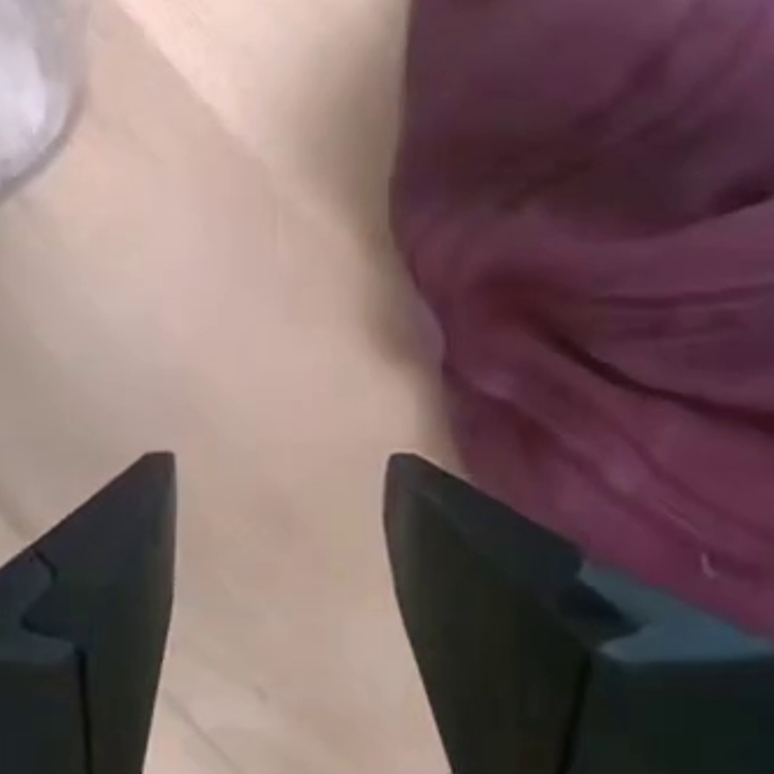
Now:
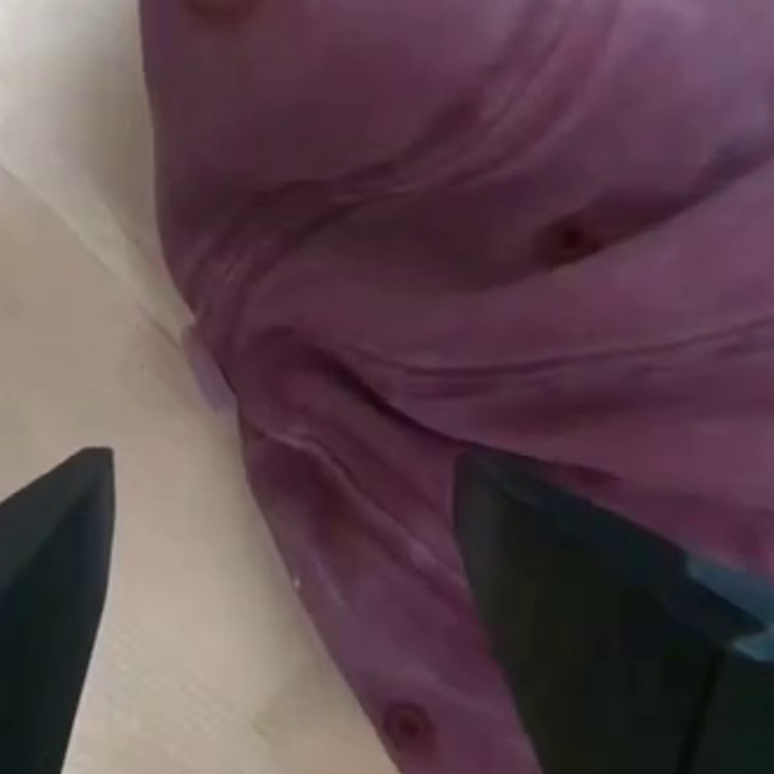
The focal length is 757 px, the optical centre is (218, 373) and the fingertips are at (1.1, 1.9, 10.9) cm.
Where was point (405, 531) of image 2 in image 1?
[602, 457]
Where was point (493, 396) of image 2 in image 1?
[681, 340]
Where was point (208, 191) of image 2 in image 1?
[440, 161]
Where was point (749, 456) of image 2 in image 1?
out of view
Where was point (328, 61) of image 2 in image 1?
[554, 31]
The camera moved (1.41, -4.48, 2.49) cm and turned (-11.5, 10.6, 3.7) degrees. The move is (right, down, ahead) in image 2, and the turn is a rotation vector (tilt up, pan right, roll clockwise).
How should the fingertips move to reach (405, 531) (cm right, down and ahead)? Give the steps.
Match in image 1: (602, 457)
Lens distortion: small
Corrected for the turn = (602, 457) rotated by (11.5, -10.6, -3.7) degrees = (439, 285)
Disparity in y = 285 - 531 = -246 px
Pixels from centre = 285 - 373 = -88 px
Depth = (focal length · move down - pixels from centre · move ahead) / disparity = (757 · (-4.48) - (-88) · 2.49) / (-246) = (-3391.36 - (-219.12)) / (-246) = -3172.24 / (-246) = 12.9 cm
Right of the camera = (x - centre x) · depth / focal length = (405 - 218) · 12.9 / 757 = 3.2 cm
Down from the camera = (y - centre y) · depth / focal length = (531 - 373) · 12.9 / 757 = 2.7 cm
Offset = (right, down, depth) - fingertips = (3.2, 2.7, 12.9) - (1.1, 1.9, 10.9) = (2.1, 0.8, 2.0) cm
Would the fingertips close on that exact spot? no
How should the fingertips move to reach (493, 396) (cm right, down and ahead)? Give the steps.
Match in image 1: (681, 340)
Lens distortion: small
Corrected for the turn = (681, 340) rotated by (11.5, -10.6, -3.7) degrees = (510, 170)
Disparity in y = 170 - 396 = -226 px
Pixels from centre = 170 - 373 = -203 px
Depth = (focal length · move down - pixels from centre · move ahead) / disparity = (757 · (-4.48) - (-203) · 2.49) / (-226) = (-3391.36 - (-505.47)) / (-226) = -2885.89 / (-226) = 12.8 cm
Right of the camera = (x - centre x) · depth / focal length = (493 - 218) · 12.8 / 757 = 4.6 cm
Down from the camera = (y - centre y) · depth / focal length = (396 - 373) · 12.8 / 757 = 0.4 cm
Offset = (right, down, depth) - fingertips = (4.6, 0.4, 12.8) - (1.1, 1.9, 10.9) = (3.5, -1.5, 1.9) cm
Would the fingertips close on that exact spot? no
